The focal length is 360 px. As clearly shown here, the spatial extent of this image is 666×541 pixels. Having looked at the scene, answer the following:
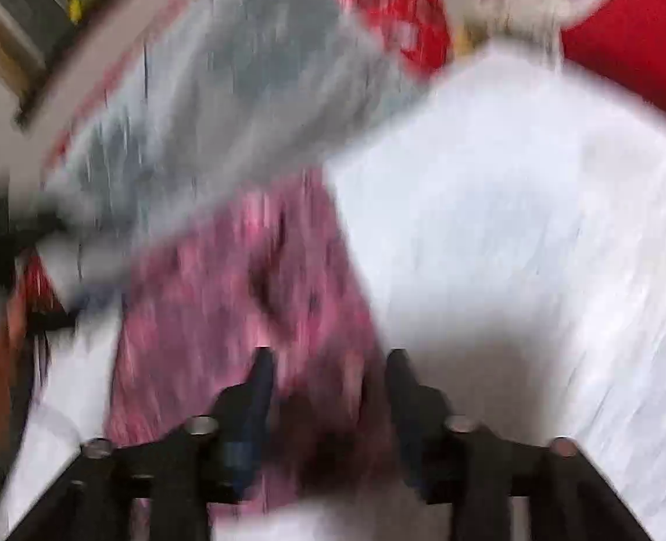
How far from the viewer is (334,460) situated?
159 mm

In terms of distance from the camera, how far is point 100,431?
1.039 ft

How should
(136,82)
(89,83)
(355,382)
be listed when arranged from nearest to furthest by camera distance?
(355,382), (136,82), (89,83)

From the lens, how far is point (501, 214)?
0.199 m

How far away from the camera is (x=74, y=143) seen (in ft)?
1.332

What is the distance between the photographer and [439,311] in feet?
0.617

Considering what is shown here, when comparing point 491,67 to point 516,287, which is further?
point 491,67

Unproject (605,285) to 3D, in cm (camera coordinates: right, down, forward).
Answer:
(12.6, 0.8, 13.0)

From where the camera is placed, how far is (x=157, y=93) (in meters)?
0.349

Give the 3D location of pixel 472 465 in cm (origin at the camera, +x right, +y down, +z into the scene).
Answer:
(2.9, 4.1, 6.2)

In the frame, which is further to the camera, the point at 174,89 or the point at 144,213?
the point at 144,213

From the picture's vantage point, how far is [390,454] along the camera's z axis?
14.7 centimetres

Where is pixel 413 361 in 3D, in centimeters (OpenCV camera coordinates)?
(4.2, 4.7, 17.8)

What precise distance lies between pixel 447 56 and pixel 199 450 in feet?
1.571

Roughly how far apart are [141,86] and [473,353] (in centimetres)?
45.5

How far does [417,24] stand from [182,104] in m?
0.304

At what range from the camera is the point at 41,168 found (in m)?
0.696

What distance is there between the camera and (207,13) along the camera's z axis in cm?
30.8

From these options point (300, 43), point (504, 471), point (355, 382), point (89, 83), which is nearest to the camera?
point (504, 471)

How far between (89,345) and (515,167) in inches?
26.65

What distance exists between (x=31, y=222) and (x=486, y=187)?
300 mm

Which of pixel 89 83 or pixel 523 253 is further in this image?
pixel 89 83

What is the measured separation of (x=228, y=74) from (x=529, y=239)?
12.76 inches
